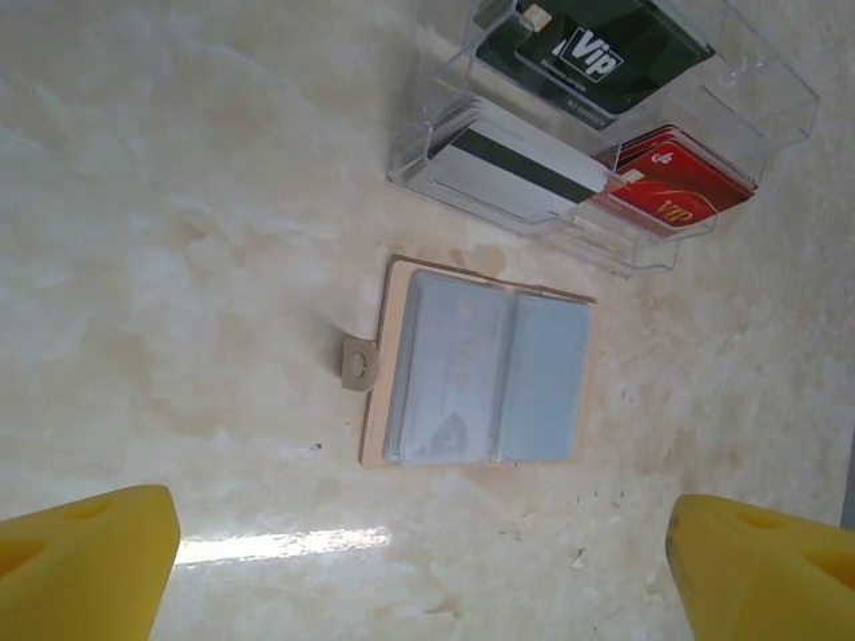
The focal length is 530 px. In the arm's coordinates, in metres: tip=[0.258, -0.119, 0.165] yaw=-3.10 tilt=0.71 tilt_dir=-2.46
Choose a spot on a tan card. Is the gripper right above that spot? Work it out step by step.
Tan card: at (378, 401)
Going straight down, the gripper lands at: (216, 391)
Offset right in the image: about 0.077 m
Offset up in the image: about -0.012 m
Image right, in the arm's axes = (cos(yaw), sin(yaw)) = (cos(-3.10), sin(-3.10)) = (-0.999, -0.042)
Image up, in the arm's axes = (-sin(yaw), cos(yaw)) = (0.042, -0.999)
Move = offset right * image right + offset up * image up = 0.077 * (-0.999, -0.042) + (-0.012) * (0.042, -0.999) = (-0.077, 0.009) m
Goal = tip + move = (0.258, -0.119) + (-0.077, 0.009) = (0.181, -0.110) m
Distance to move = sqrt((-0.077)^2 + 0.009^2) = 0.078 m
Lined up (within 0.02 m)? 0.078 >= 0.02, so no
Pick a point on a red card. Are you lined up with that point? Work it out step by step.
Red card: at (675, 194)
Going straight down, the gripper lands at: (216, 391)
Offset right in the image: about 0.234 m
Offset up in the image: about 0.098 m
Image right, in the arm's axes = (cos(yaw), sin(yaw)) = (cos(-3.10), sin(-3.10)) = (-0.999, -0.042)
Image up, in the arm's axes = (-sin(yaw), cos(yaw)) = (0.042, -0.999)
Move = offset right * image right + offset up * image up = 0.234 * (-0.999, -0.042) + 0.098 * (0.042, -0.999) = (-0.230, -0.108) m
Goal = tip + move = (0.258, -0.119) + (-0.230, -0.108) = (0.028, -0.227) m
Distance to move = sqrt((-0.230)^2 + (-0.108)^2) = 0.254 m
Lined up (within 0.02 m)? 0.254 >= 0.02, so no
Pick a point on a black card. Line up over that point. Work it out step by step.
Black card: at (608, 54)
Going straight down, the gripper lands at: (216, 391)
Offset right in the image: about 0.142 m
Offset up in the image: about 0.143 m
Image right, in the arm's axes = (cos(yaw), sin(yaw)) = (cos(-3.10), sin(-3.10)) = (-0.999, -0.042)
Image up, in the arm's axes = (-sin(yaw), cos(yaw)) = (0.042, -0.999)
Move = offset right * image right + offset up * image up = 0.142 * (-0.999, -0.042) + 0.143 * (0.042, -0.999) = (-0.136, -0.149) m
Goal = tip + move = (0.258, -0.119) + (-0.136, -0.149) = (0.122, -0.268) m
Distance to move = sqrt((-0.136)^2 + (-0.149)^2) = 0.202 m
Lined up before moving (within 0.02 m)? 0.202 >= 0.02, so no
